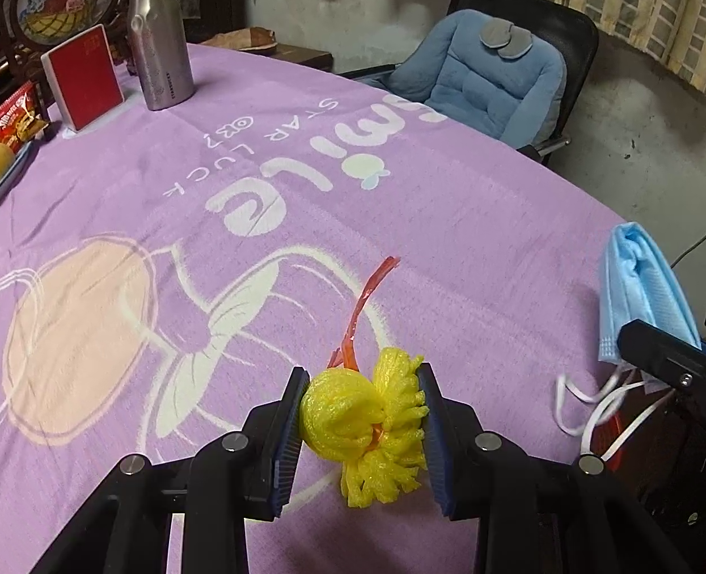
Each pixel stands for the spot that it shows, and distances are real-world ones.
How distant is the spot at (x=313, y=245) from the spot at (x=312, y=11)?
~1.429 m
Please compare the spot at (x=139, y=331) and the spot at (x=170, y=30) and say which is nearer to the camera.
the spot at (x=139, y=331)
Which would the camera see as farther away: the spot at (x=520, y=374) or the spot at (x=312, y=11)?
the spot at (x=312, y=11)
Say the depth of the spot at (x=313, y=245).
~0.215 m
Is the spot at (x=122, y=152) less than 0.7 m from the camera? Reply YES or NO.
YES
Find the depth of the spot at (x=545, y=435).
~0.139 m
